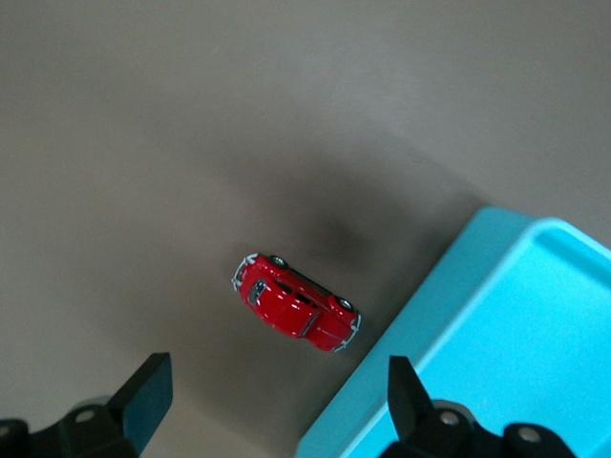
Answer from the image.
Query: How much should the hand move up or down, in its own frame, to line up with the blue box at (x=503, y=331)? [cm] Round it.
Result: You'd move 4 centimetres down.
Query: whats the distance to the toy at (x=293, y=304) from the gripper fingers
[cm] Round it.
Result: Around 13 centimetres to the toy at (x=293, y=304).
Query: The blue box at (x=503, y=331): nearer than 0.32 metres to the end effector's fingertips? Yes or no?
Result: yes
